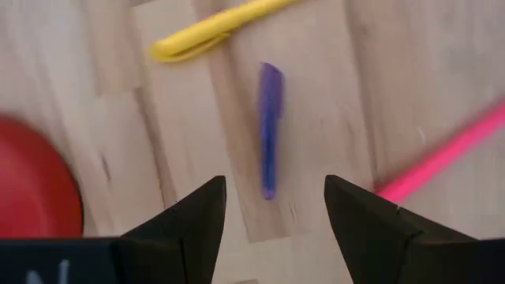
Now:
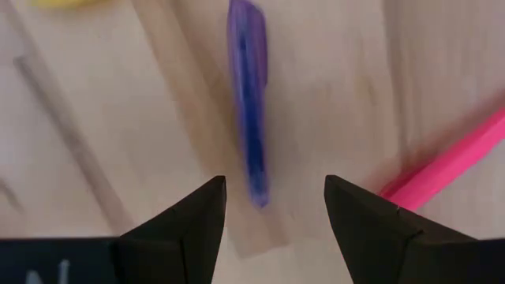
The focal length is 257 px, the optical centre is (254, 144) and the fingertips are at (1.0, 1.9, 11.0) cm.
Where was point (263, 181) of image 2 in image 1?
[272, 180]
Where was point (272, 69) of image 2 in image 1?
[285, 108]
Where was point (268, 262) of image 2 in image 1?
[273, 249]
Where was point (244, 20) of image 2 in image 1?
[269, 77]
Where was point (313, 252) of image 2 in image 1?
[309, 245]
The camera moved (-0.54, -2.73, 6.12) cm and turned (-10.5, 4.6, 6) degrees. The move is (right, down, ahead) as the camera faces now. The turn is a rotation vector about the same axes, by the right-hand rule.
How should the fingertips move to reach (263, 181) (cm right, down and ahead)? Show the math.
In image 1: (272, 180)
Lens distortion: small
Without the rotation = (272, 180) rotated by (10.5, -4.6, -6) degrees = (252, 132)
Parallax in y = 132 − 181 = -49 px
Pixels from centre = 132 − 144 = -12 px
Depth = (focal length × move down − pixels from centre × move ahead) / parallax = (257 × (-2.73) − (-12) × 6.12) / (-49) = (-701.61 − (-73.44)) / (-49) = -628.17 / (-49) = 12.8 cm
Right of the camera = (x − centre x) × depth / focal length = (263 − 254) × 12.8 / 257 = 0.4 cm
Down from the camera = (y − centre y) × depth / focal length = (181 − 144) × 12.8 / 257 = 1.8 cm
From the fingertips = (right, down, depth) − fingertips = (0.4, 1.8, 12.8) − (1.0, 1.9, 11.0) = (-0.6, -0.1, 1.8) cm
Would the fingertips close on that exact spot? no
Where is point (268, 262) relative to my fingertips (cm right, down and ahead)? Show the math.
In image 1: (273, 249)
Lens distortion: small
Without the rotation = (273, 249) rotated by (10.5, -4.6, -6) degrees = (260, 196)
Parallax in y = 196 − 262 = -66 px
Pixels from centre = 196 − 144 = 52 px
Depth = (focal length × move down − pixels from centre × move ahead) / parallax = (257 × (-2.73) − 52 × 6.12) / (-66) = (-701.61 − 318.24) / (-66) = -1019.85 / (-66) = 15.5 cm
Right of the camera = (x − centre x) × depth / focal length = (268 − 254) × 15.5 / 257 = 0.8 cm
Down from the camera = (y − centre y) × depth / focal length = (262 − 144) × 15.5 / 257 = 7.1 cm
From the fingertips = (right, down, depth) − fingertips = (0.8, 7.1, 15.5) − (1.0, 1.9, 11.0) = (-0.2, 5.2, 4.5) cm
Would the fingertips close on that exact spot? no
